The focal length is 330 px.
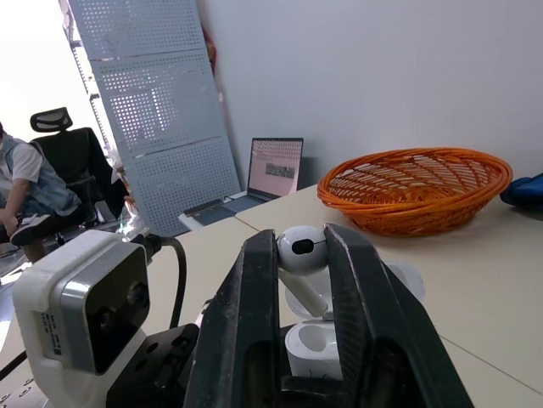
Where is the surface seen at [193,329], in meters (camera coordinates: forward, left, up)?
(0.163, 0.040, -0.063)

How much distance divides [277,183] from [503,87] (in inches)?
27.98

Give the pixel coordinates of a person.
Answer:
(25, 195)

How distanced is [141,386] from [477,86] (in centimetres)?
71.0

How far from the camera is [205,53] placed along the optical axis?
60.30 inches

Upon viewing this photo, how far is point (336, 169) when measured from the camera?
2.185 ft

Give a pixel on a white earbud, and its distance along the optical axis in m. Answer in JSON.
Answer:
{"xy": [302, 256], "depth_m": 0.099}

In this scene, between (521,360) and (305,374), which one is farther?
(521,360)

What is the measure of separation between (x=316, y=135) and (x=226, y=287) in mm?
1024

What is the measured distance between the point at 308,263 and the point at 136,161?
1556mm

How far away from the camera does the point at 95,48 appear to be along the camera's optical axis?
53.27 inches

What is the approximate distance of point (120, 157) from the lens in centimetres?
147.9

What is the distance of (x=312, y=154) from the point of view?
1.099 m

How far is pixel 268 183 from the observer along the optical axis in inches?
47.40

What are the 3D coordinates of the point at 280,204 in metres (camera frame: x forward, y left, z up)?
(0.757, -0.016, -0.002)

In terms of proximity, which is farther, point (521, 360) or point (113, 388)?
point (521, 360)

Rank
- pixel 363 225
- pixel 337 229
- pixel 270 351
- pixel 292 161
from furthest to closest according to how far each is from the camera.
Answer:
1. pixel 292 161
2. pixel 363 225
3. pixel 337 229
4. pixel 270 351

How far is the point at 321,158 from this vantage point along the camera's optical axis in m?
1.064

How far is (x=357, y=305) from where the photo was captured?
67mm
